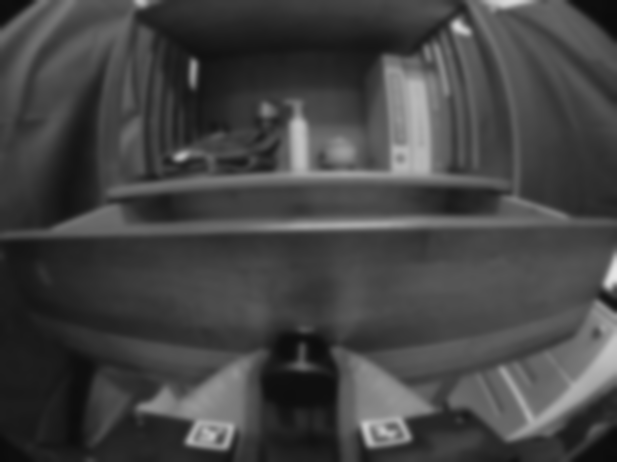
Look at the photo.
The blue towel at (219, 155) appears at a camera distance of 385 mm.
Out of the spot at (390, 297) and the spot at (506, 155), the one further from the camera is the spot at (506, 155).
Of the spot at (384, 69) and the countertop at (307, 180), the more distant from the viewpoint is the spot at (384, 69).
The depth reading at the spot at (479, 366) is 162 mm.
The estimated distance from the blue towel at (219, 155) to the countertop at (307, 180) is 169 mm.
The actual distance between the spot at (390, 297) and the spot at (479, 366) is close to 120 mm.
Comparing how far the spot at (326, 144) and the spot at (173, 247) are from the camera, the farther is the spot at (326, 144).
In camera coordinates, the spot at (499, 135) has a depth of 295 mm.
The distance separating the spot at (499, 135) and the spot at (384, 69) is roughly 266 mm.
